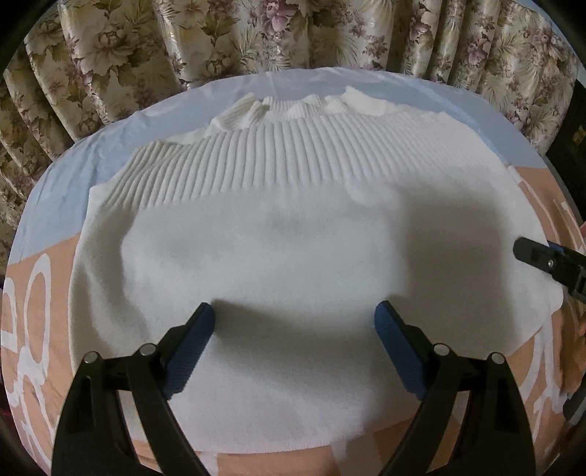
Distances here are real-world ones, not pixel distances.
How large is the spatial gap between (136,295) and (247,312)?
7.1cm

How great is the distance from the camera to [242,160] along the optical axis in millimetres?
162

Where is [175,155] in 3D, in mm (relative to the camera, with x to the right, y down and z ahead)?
(-107, -78, 176)

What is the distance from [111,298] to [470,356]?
0.226 metres

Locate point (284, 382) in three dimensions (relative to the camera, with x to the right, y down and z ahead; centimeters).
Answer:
(-0.5, 7.3, 9.9)

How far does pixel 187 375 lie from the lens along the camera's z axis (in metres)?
0.074

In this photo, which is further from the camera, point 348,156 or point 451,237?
point 348,156

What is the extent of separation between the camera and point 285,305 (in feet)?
0.374

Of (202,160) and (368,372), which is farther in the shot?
(202,160)

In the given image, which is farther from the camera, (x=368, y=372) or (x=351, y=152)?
(x=351, y=152)

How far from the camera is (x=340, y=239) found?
0.129 metres

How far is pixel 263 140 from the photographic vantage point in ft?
0.574

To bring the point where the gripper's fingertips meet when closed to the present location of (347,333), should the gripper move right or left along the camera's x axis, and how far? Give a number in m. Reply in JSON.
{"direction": "right", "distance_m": 0.028}

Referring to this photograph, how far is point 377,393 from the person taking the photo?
0.302ft

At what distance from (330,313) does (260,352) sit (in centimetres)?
4.2

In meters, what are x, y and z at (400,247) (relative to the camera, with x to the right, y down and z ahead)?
(0.066, 0.004, 0.129)

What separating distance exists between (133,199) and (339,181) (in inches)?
6.02

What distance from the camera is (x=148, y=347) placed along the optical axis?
0.218 ft

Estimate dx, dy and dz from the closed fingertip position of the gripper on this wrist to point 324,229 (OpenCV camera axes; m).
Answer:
(0.019, -0.041, 0.001)

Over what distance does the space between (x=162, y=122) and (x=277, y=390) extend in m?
0.306

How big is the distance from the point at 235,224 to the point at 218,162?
0.066 meters

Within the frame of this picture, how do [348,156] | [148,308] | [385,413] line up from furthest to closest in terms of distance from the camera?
[348,156] → [148,308] → [385,413]

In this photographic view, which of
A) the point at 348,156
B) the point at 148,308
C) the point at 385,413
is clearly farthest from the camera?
the point at 348,156

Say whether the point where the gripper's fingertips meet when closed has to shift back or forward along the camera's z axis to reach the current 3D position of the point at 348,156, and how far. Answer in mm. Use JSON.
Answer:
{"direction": "forward", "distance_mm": 30}

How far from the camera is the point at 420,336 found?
0.075m

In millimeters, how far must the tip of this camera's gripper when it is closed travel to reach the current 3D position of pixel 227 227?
58

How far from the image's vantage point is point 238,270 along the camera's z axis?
4.78 inches
